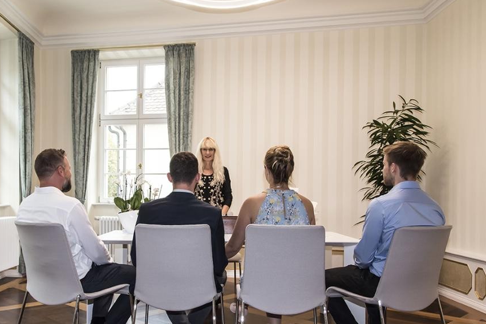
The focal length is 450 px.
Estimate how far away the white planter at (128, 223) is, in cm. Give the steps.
Edges: (129, 210), (129, 233)
Actual span ≈ 16.7 cm
Apparent span = 233 − 210 = 23 px
Depth = focal length × actual span ÷ apparent span = 450 × 16.7 ÷ 23 = 326.7 cm
